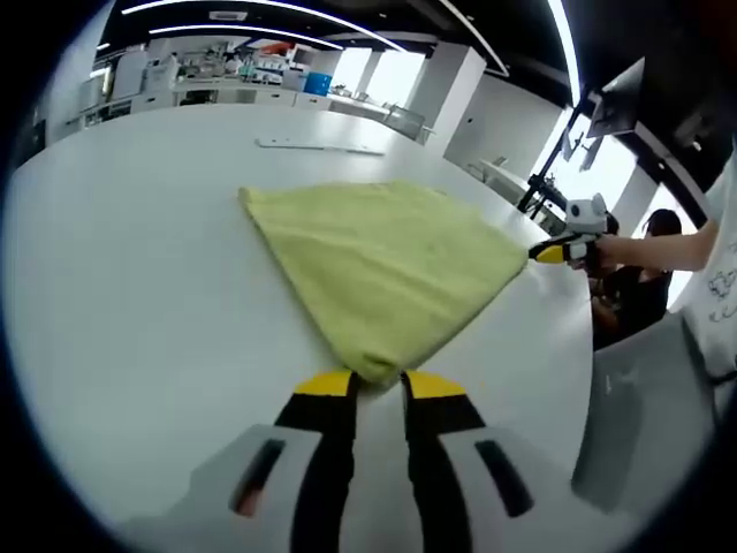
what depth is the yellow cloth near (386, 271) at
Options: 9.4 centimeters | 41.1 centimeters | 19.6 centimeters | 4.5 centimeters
19.6 centimeters
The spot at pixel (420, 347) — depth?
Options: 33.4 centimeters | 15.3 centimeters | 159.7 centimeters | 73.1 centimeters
15.3 centimeters
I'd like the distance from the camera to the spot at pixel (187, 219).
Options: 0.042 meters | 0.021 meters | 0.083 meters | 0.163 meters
0.163 meters
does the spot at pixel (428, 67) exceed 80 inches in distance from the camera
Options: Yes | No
Yes
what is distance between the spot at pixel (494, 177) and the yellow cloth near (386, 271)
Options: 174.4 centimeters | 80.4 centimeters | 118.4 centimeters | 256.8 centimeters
256.8 centimeters
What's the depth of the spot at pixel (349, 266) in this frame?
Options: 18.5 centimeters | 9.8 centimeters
18.5 centimeters
